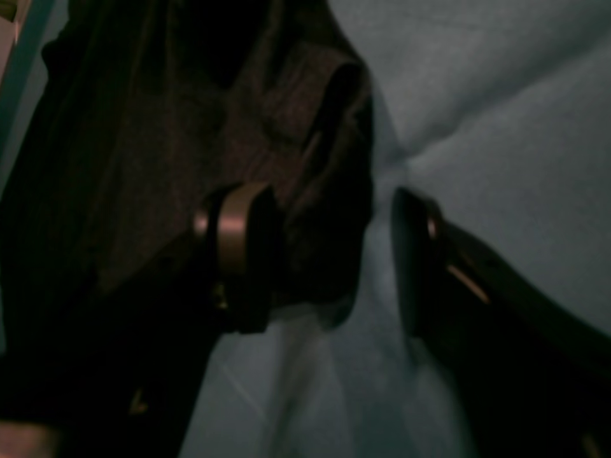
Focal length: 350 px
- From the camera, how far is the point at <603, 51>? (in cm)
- about 8 cm
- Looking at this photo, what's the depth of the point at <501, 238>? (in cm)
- about 10 cm
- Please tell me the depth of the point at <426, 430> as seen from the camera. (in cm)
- about 11 cm
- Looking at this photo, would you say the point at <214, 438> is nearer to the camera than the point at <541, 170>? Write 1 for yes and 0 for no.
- 0
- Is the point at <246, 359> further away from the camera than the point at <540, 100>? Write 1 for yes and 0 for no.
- 1
